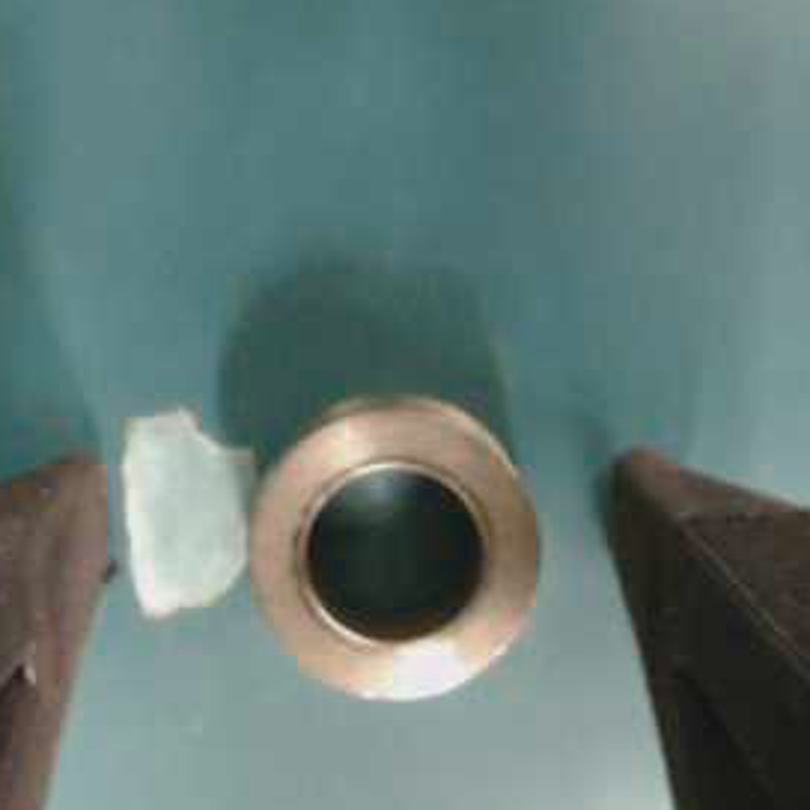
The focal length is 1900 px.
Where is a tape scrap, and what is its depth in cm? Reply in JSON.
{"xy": [180, 510], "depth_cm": 16.9}
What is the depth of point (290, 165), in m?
0.164
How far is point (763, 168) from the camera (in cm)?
16.4
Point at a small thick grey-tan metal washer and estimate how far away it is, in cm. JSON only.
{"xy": [397, 552], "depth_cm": 17.1}
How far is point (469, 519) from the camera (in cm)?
17.0
